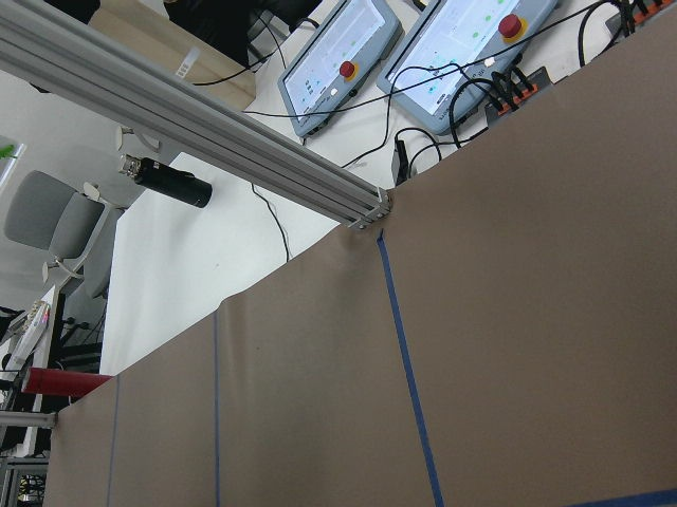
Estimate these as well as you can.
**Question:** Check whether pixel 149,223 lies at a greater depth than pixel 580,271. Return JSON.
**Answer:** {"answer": true}

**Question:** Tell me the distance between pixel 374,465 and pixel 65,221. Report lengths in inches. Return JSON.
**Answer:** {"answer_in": 109.1}

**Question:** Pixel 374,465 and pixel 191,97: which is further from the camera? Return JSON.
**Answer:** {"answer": "pixel 374,465"}

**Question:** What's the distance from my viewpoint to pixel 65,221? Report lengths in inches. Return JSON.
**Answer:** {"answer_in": 109.6}

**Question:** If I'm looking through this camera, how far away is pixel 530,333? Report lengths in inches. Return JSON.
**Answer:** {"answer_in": 18.7}

